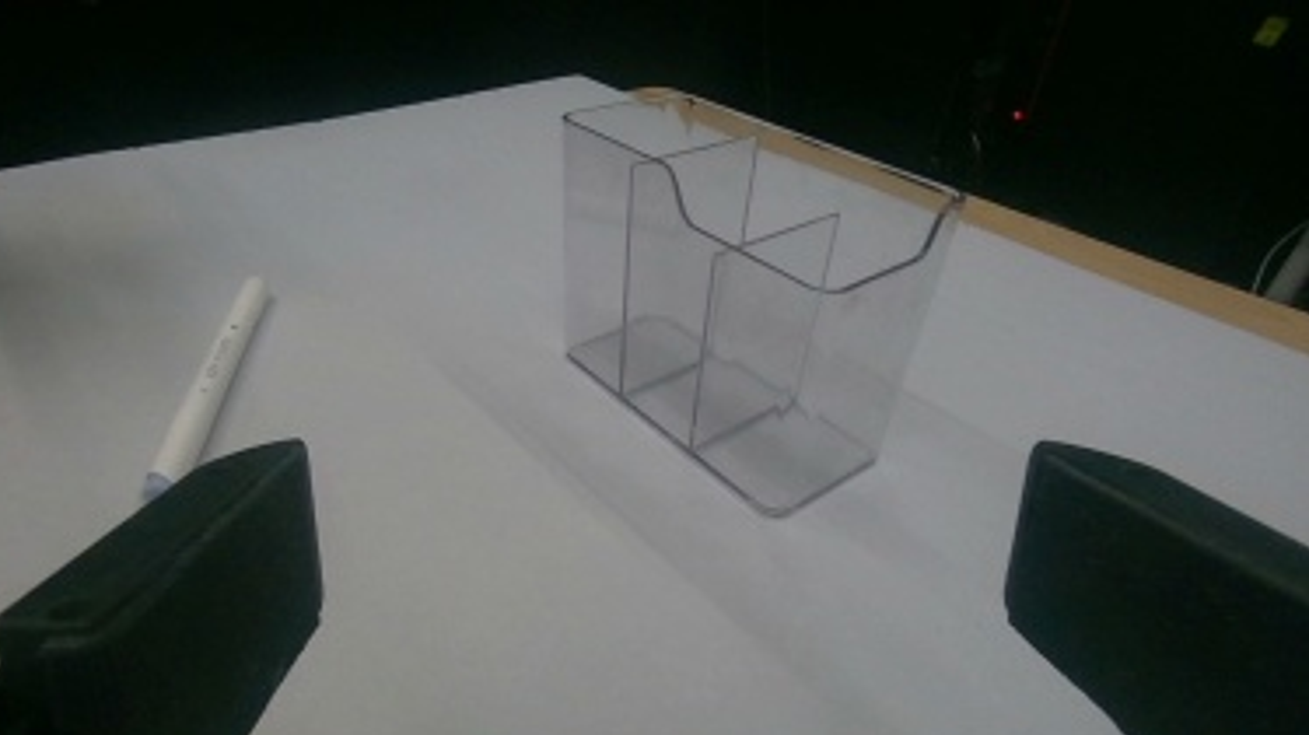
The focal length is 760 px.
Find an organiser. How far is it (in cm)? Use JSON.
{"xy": [754, 316], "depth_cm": 22.3}
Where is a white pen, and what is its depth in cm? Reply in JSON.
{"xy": [197, 411], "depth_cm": 28.0}
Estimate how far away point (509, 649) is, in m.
0.211
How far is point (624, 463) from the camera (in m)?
0.276
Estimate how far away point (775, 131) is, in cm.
26.6
